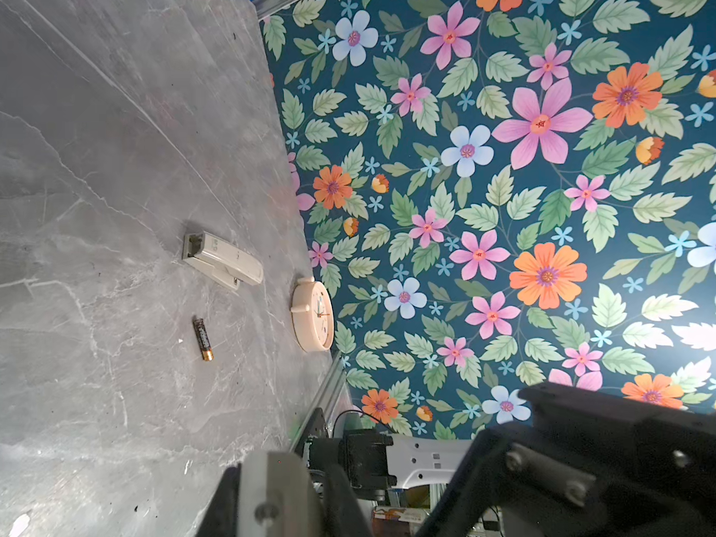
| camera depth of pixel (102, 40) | 11.3 in |
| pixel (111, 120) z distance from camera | 11.1 in |
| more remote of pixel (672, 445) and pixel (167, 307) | pixel (167, 307) |
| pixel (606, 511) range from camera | 4.4 in |
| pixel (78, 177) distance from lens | 9.4 in |
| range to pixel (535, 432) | 6.0 in |
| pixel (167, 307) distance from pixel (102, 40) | 9.3 in |
